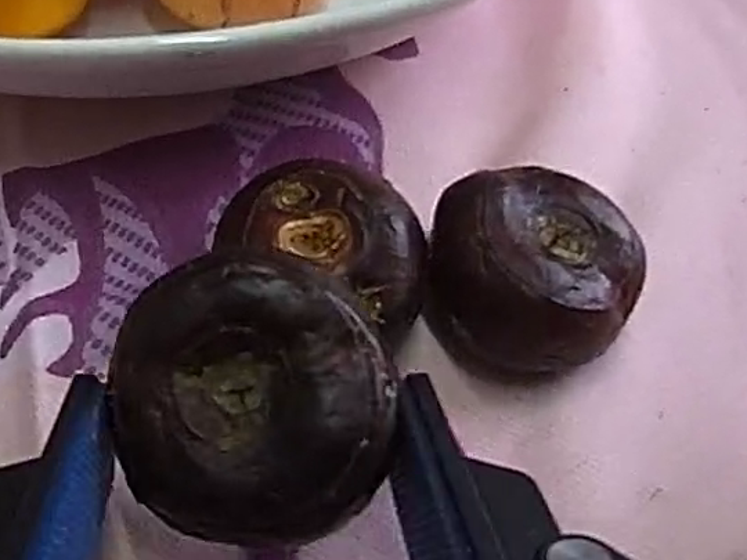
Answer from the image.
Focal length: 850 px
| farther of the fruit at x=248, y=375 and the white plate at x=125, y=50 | the white plate |
